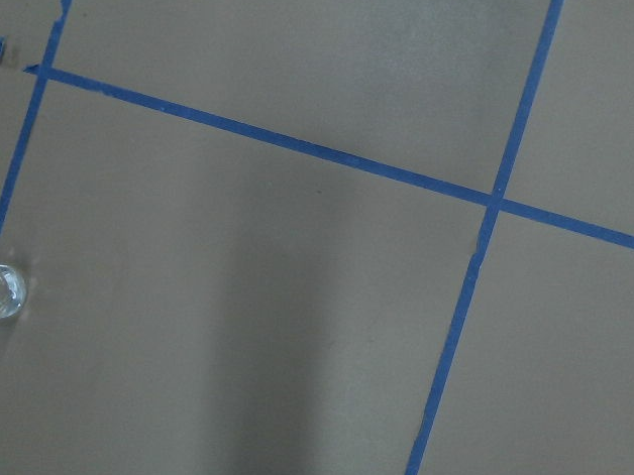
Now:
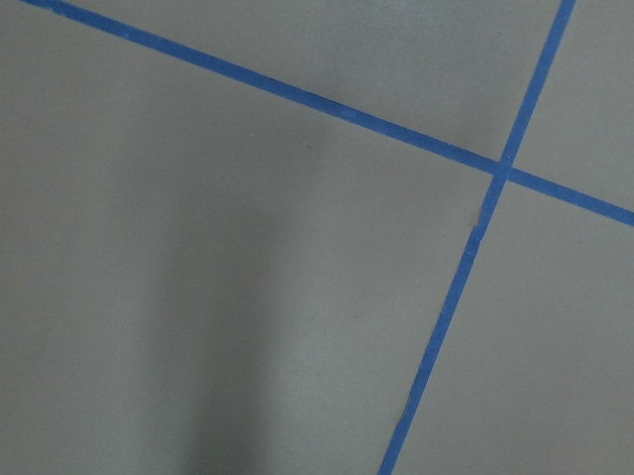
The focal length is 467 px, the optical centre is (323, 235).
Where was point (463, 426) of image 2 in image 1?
[478, 441]
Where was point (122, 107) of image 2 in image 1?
[160, 168]
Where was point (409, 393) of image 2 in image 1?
[424, 411]
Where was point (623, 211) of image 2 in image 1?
[612, 232]
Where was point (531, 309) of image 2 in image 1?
[533, 327]
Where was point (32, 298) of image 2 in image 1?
[88, 335]
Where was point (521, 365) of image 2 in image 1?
[528, 381]
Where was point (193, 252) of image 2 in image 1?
[223, 289]
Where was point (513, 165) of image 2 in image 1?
[504, 197]
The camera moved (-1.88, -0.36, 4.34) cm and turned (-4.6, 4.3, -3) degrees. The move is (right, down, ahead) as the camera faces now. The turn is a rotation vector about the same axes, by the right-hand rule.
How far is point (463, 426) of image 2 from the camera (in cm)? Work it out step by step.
Same point in image 1: (478, 441)
Lens distortion: small
With the camera's turn undone = (478, 441) rotated by (4.6, -4.3, 3) degrees = (426, 400)
Disparity in x = 426 - 463 = -37 px
Pixels from centre = 426 - 323 = 103 px
Depth = (focal length * move right - pixels from centre * move ahead) / disparity = (467 * (-1.88) - 103 * 4.34) / (-37) = (-877.96 - 447.02) / (-37) = -1324.98 / (-37) = 35.8 cm
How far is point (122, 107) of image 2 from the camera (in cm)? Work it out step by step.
Same point in image 1: (160, 168)
Lens distortion: small
With the camera's turn undone = (160, 168) rotated by (4.6, -4.3, 3) degrees = (122, 117)
Disparity in y = 117 - 107 = 10 px
Pixels from centre = 117 - 235 = -118 px
Depth = (focal length * move down - pixels from centre * move ahead) / disparity = (467 * (-0.36) - (-118) * 4.34) / 10 = (-168.12 - (-512.12)) / 10 = 344 / 10 = 34.4 cm
